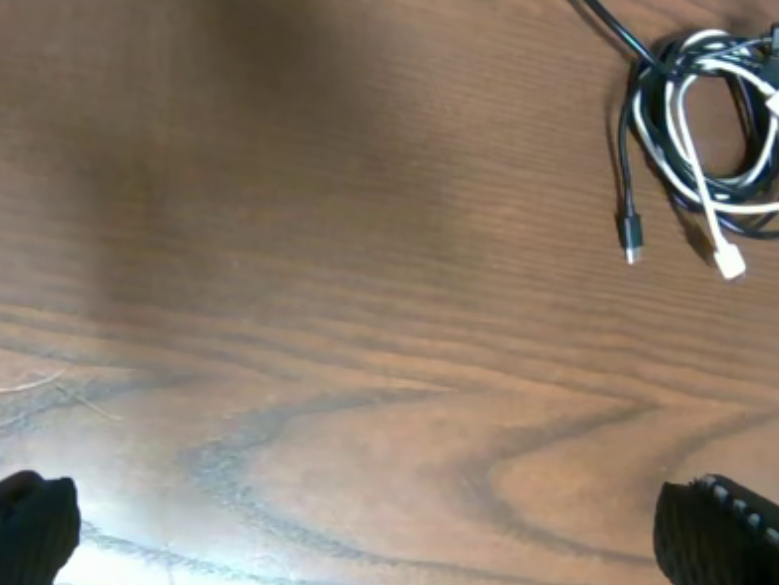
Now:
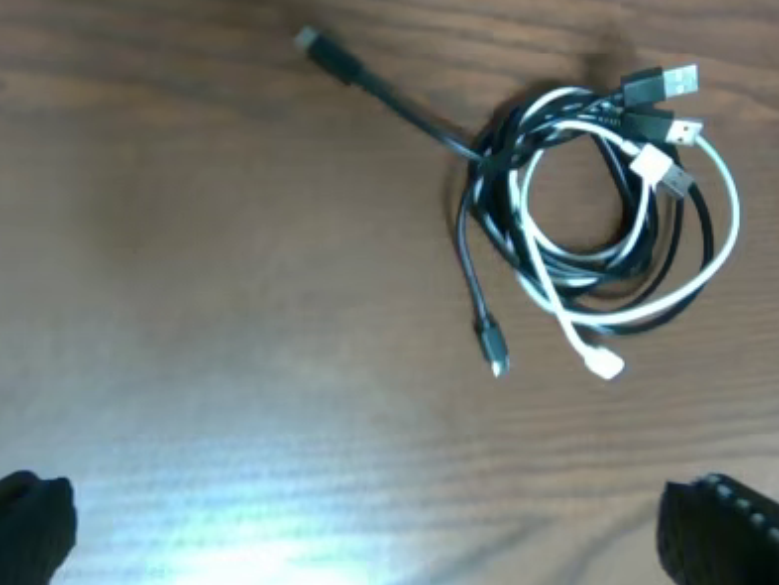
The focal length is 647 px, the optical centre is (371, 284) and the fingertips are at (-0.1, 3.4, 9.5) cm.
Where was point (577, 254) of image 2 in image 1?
[708, 174]
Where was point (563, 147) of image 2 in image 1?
[706, 83]
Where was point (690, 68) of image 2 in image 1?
out of view
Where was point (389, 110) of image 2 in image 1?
[577, 9]
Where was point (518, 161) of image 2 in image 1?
[676, 76]
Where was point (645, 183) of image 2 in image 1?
[774, 122]
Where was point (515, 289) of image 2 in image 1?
[654, 192]
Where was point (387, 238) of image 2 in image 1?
[556, 122]
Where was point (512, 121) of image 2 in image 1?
[673, 48]
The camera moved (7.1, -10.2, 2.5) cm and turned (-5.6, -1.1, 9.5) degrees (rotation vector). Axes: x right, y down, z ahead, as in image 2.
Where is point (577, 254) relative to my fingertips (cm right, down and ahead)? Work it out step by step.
Match in image 1: (708, 174)
Lens distortion: small
Without the rotation = (708, 174) rotated by (5.6, 1.1, -9.5) degrees = (704, 49)
Parallax in y = 49 - 254 = -205 px
Pixels from centre = 49 - 284 = -235 px
Depth = (focal length * move down - pixels from centre * move ahead) / parallax = (647 * (-10.2) - (-235) * 2.5) / (-205) = (-6599.4 - (-587.5)) / (-205) = -6011.9 / (-205) = 29.3 cm
Right of the camera = (x - centre x) * depth / focal length = (577 - 371) * 29.3 / 647 = 9.3 cm
Down from the camera = (y - centre y) * depth / focal length = (254 - 284) * 29.3 / 647 = -1.4 cm
Offset = (right, down, depth) - fingertips = (9.3, -1.4, 29.3) - (-0.1, 3.4, 9.5) = (9.4, -4.8, 19.8) cm
Between the fingers? no
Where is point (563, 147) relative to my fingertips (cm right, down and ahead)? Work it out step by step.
Match in image 1: (706, 83)
Lens distortion: small
Without the rotation = (706, 83) rotated by (5.6, 1.1, -9.5) degrees = (691, -48)
Parallax in y = -48 - 147 = -195 px
Pixels from centre = -48 - 284 = -332 px
Depth = (focal length * move down - pixels from centre * move ahead) / parallax = (647 * (-10.2) - (-332) * 2.5) / (-195) = (-6599.4 - (-830)) / (-195) = -5769.4 / (-195) = 29.6 cm
Right of the camera = (x - centre x) * depth / focal length = (563 - 371) * 29.6 / 647 = 8.8 cm
Down from the camera = (y - centre y) * depth / focal length = (147 - 284) * 29.6 / 647 = -6.3 cm
Offset = (right, down, depth) - fingertips = (8.8, -6.3, 29.6) - (-0.1, 3.4, 9.5) = (8.9, -9.7, 20.1) cm
Between the fingers? no
